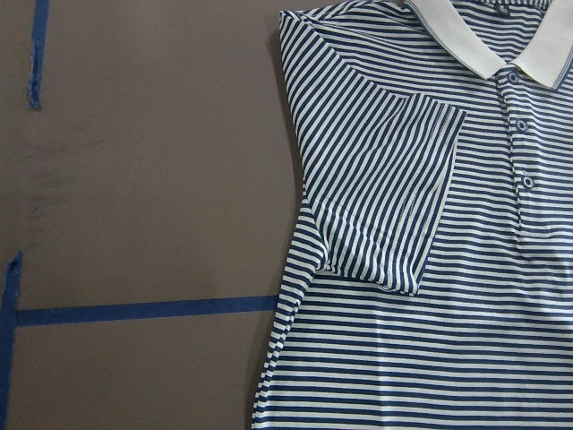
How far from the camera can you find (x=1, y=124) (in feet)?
0.956

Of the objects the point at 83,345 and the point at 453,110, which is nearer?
the point at 83,345

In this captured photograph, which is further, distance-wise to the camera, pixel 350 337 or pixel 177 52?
pixel 177 52

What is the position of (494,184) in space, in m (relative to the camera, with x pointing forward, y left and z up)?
(0.336, -0.168, 0.027)

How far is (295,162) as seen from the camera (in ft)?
1.047

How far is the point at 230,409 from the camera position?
263 millimetres

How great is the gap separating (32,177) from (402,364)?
28.2 centimetres

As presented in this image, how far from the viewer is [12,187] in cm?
28.1

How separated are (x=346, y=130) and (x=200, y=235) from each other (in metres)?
0.138

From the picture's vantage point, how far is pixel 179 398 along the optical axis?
261mm

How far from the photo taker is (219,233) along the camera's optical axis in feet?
0.966

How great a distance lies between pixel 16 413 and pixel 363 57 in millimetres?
354

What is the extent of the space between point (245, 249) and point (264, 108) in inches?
4.49

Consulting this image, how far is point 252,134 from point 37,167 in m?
0.152

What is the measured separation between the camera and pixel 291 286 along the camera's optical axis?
287 mm

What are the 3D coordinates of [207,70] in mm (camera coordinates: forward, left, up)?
(329, 63, 116)

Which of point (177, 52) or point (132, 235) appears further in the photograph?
point (177, 52)

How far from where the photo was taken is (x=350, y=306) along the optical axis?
28.9cm

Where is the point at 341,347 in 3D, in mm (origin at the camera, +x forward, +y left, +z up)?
(280, -37, -87)

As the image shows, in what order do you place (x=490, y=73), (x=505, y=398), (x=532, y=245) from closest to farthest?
(x=505, y=398) → (x=532, y=245) → (x=490, y=73)

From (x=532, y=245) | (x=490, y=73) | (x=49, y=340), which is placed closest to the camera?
(x=49, y=340)

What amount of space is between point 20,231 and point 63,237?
0.090 ft

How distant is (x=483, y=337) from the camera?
0.297 metres
